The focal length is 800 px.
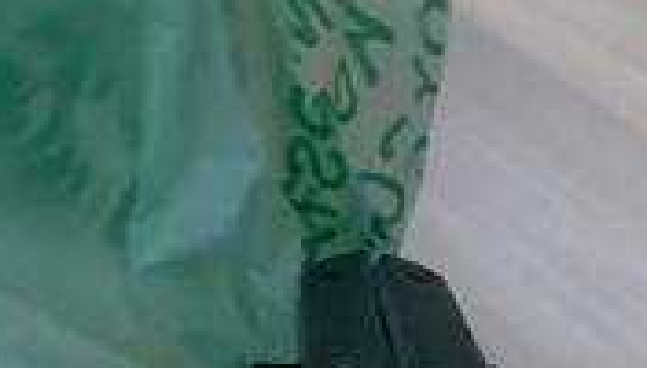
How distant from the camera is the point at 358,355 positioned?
0.276ft

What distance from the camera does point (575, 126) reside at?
0.223 meters

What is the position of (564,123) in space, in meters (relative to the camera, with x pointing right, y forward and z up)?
(0.065, 0.224, 0.016)

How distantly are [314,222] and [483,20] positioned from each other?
13.6 centimetres

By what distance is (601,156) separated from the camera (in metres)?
0.216

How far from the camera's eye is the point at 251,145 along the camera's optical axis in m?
0.135

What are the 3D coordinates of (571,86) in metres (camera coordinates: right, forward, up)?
(0.069, 0.230, 0.027)

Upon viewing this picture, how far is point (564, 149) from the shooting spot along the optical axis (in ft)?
0.719

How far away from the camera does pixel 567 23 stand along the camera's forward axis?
24.3 cm

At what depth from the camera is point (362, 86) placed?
0.118 metres

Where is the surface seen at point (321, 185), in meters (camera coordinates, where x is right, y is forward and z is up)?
(-0.001, 0.130, 0.000)

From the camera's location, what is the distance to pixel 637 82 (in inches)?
8.98

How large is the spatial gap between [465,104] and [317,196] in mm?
113

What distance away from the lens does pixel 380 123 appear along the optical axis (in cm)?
12.1
